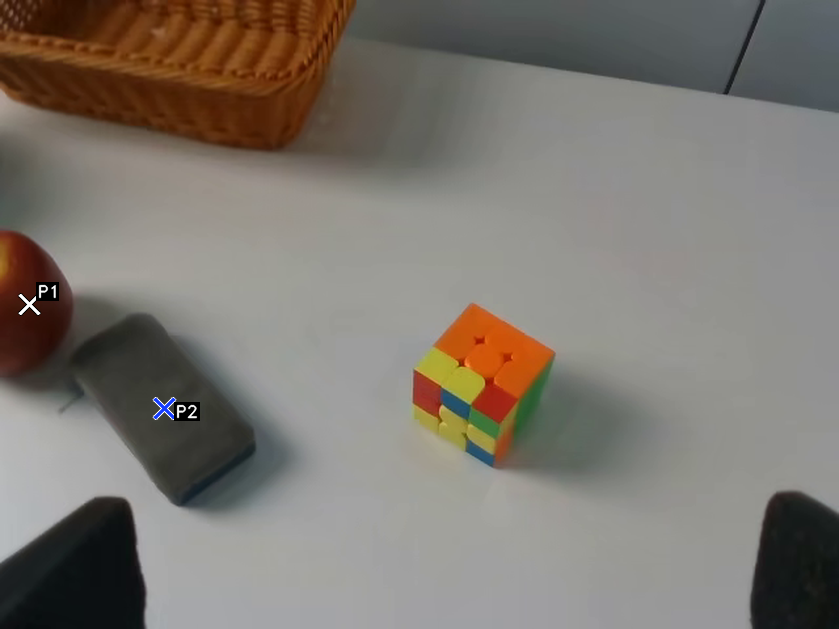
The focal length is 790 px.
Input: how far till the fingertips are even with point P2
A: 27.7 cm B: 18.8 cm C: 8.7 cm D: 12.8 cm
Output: A
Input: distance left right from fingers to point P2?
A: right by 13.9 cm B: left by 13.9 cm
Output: B
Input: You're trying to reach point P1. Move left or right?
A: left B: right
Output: A
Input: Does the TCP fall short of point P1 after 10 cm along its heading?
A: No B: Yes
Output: B
